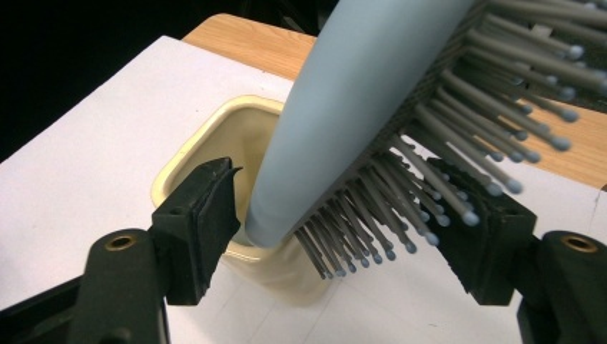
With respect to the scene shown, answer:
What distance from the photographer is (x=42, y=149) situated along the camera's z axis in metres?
0.356

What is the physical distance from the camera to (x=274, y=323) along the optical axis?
209 mm

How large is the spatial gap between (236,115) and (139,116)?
232mm

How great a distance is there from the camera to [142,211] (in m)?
0.281

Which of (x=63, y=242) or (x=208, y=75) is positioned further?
(x=208, y=75)

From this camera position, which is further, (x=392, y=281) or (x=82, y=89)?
(x=82, y=89)

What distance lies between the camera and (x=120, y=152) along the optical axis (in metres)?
0.328

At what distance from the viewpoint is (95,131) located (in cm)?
35.6

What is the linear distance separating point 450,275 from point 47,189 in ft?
1.250

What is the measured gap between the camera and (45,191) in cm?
31.7

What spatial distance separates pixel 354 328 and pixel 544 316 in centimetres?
15.3

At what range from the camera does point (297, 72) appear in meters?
0.374

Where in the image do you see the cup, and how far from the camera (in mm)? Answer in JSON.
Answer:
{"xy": [193, 154], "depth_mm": 165}

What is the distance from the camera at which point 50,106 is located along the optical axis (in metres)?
0.874

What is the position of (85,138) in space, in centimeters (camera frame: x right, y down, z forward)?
(-24.8, -3.8, 35.2)

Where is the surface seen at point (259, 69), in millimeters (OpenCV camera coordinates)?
(-50, -119, 363)

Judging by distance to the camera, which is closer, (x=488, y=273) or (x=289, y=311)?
(x=488, y=273)

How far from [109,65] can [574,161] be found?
1168 mm
